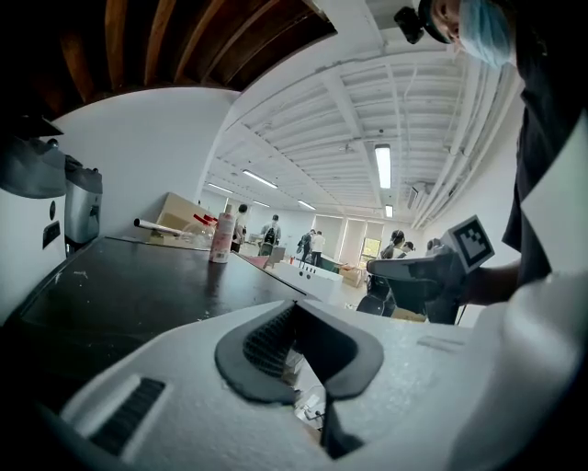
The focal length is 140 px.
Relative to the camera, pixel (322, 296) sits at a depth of 2.71 metres.
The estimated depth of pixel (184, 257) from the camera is 0.41 metres.
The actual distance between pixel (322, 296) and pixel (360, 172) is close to 2.77 metres.
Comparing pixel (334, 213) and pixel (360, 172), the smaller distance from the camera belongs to pixel (360, 172).
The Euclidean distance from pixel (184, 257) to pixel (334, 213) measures 4.95 metres.
